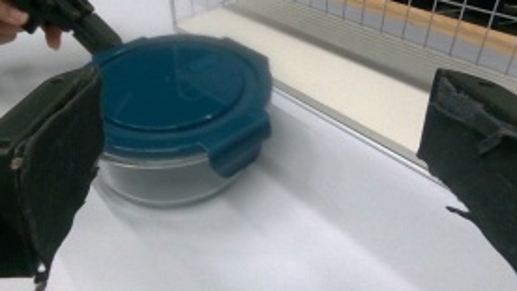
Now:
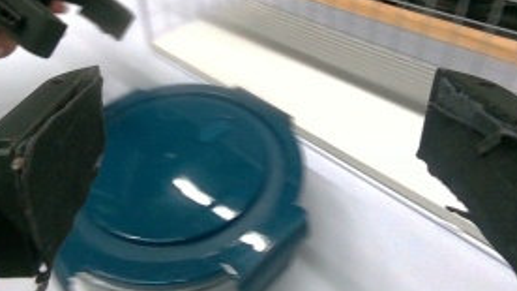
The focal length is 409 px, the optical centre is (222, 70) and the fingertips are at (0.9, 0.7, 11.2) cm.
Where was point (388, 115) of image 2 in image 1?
[392, 90]
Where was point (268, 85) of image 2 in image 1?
[282, 62]
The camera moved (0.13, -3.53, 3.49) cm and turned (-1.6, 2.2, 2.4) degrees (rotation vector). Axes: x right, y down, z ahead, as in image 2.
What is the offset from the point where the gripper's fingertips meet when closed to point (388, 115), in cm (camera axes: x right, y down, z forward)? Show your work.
In image 1: (392, 90)
Lens distortion: small
With the camera's turn undone = (392, 90) rotated by (1.6, -2.2, -2.4) degrees = (374, 72)
Shift in y = 72 - 115 = -43 px
Pixels from centre = 72 - 70 = 2 px
Depth = (focal length · move down - pixels from centre · move ahead) / shift = (409 · (-3.53) - 2 · 3.49) / (-43) = (-1443.77 - 6.98) / (-43) = -1450.75 / (-43) = 33.7 cm
Right of the camera = (x - centre x) · depth / focal length = (388 - 222) · 33.7 / 409 = 13.7 cm
Down from the camera = (y - centre y) · depth / focal length = (115 - 70) · 33.7 / 409 = 3.7 cm
From the fingertips = (right, down, depth) - fingertips = (13.7, 3.7, 33.7) - (0.9, 0.7, 11.2) = (12.8, 3.0, 22.5) cm
Between the fingers? no
